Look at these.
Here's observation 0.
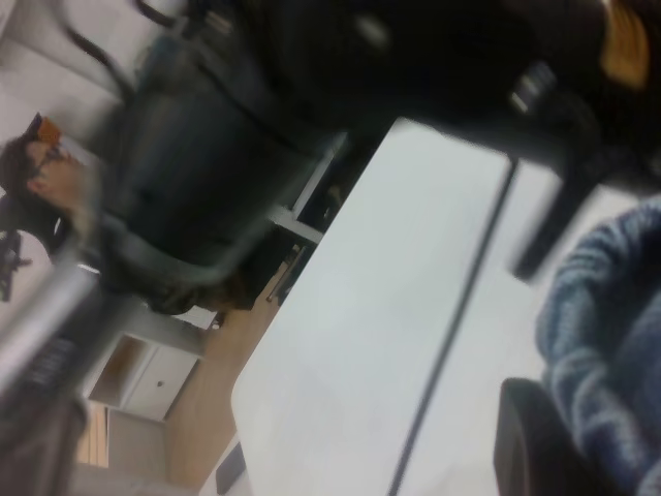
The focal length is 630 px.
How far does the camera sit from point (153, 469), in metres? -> 3.79 metres
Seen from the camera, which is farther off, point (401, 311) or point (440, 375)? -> Point (401, 311)
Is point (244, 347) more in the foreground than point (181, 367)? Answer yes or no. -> Yes
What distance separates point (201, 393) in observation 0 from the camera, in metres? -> 3.74 metres
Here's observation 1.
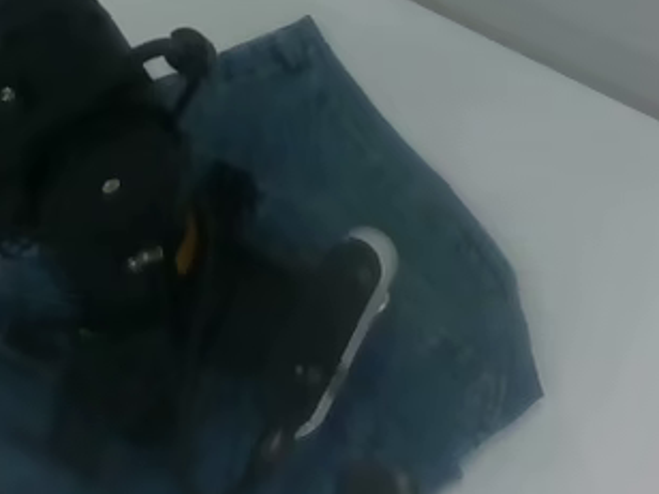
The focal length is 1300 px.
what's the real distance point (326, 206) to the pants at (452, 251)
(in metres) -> 0.07 metres
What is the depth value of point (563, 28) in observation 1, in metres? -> 0.74 metres
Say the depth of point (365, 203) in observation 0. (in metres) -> 0.76 metres
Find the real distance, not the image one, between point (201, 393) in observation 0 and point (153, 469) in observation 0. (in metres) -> 0.56 metres
